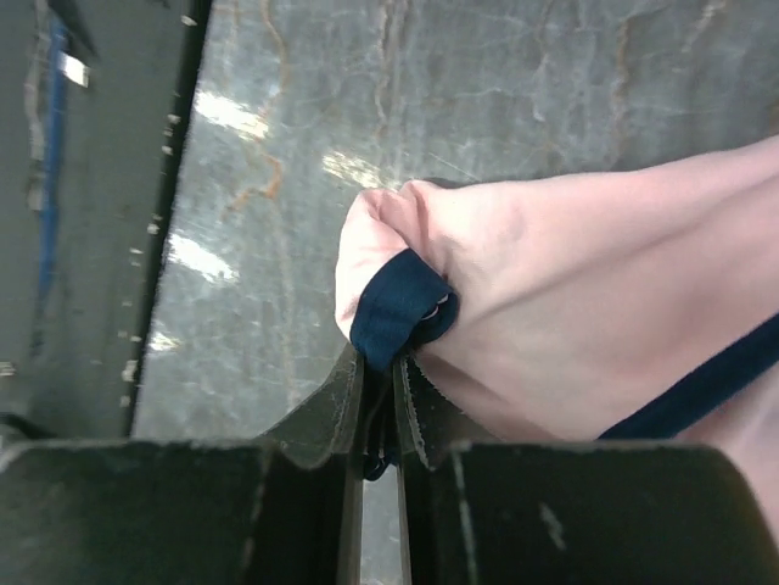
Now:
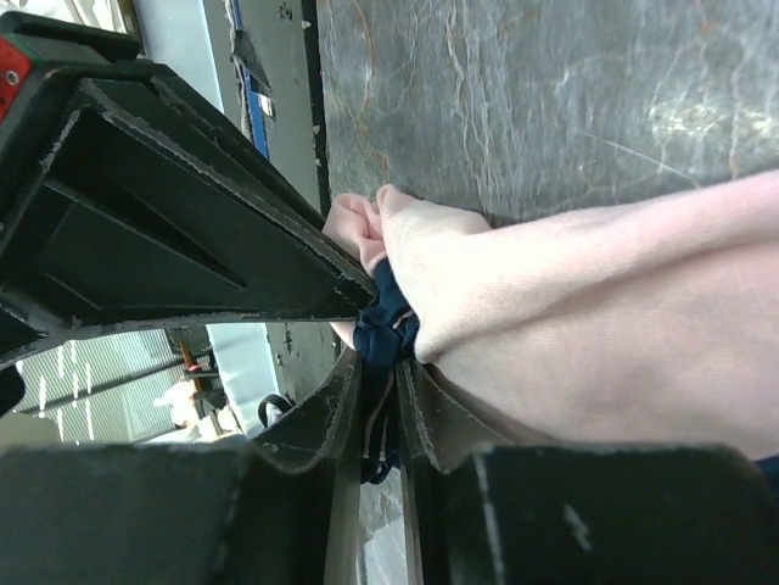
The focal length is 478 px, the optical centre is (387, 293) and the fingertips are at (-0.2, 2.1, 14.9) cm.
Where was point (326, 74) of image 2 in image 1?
[209, 74]
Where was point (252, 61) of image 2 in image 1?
[75, 21]
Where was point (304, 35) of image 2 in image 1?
[184, 30]
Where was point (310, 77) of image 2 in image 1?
[183, 70]
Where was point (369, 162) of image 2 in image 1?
[254, 163]
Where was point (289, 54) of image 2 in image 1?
[149, 36]
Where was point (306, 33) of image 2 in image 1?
[188, 29]
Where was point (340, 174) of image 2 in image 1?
[203, 167]
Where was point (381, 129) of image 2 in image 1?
[280, 139]
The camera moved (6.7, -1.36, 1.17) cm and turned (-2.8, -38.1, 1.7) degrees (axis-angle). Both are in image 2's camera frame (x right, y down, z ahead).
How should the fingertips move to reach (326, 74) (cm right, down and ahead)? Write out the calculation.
Match in image 1: (209, 74)
Lens distortion: small
Without the rotation = (209, 74) rotated by (2.8, 38.1, -1.7) degrees = (532, 50)
Parallax in x = 532 − 326 = 206 px
Pixels from centre = 532 − 387 = 145 px
Depth = (focal length × move right − pixels from centre × move ahead) ÷ parallax = (478 × 6.7 − 145 × 1.17) ÷ 206 = (3202.6 − 169.65) ÷ 206 = 3032.95 ÷ 206 = 14.7 cm
Right of the camera = (x − centre x) × depth ÷ focal length = (326 − 387) × 14.7 ÷ 478 = -1.9 cm
Down from the camera = (y − centre y) × depth ÷ focal length = (74 − 293) × 14.7 ÷ 478 = -6.7 cm
Offset = (right, down, depth) − fingertips = (-1.9, -6.7, 14.7) − (-0.2, 2.1, 14.9) = (-1.7, -8.8, -0.2) cm
Between the fingers? no
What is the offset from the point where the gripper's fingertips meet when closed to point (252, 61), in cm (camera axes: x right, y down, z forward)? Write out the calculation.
Match in image 1: (75, 21)
Lens distortion: small
Without the rotation = (75, 21) rotated by (2.8, 38.1, -1.7) degrees = (419, 41)
Parallax in x = 419 − 252 = 167 px
Pixels from centre = 419 − 387 = 32 px
Depth = (focal length × move right − pixels from centre × move ahead) ÷ parallax = (478 × 6.7 − 32 × 1.17) ÷ 167 = (3202.6 − 37.44) ÷ 167 = 3165.16 ÷ 167 = 19.0 cm
Right of the camera = (x − centre x) × depth ÷ focal length = (252 − 387) × 19.0 ÷ 478 = -5.4 cm
Down from the camera = (y − centre y) × depth ÷ focal length = (61 − 293) × 19.0 ÷ 478 = -9.2 cm
Offset = (right, down, depth) − fingertips = (-5.4, -9.2, 19.0) − (-0.2, 2.1, 14.9) = (-5.2, -11.3, 4.1) cm
Between the fingers? no
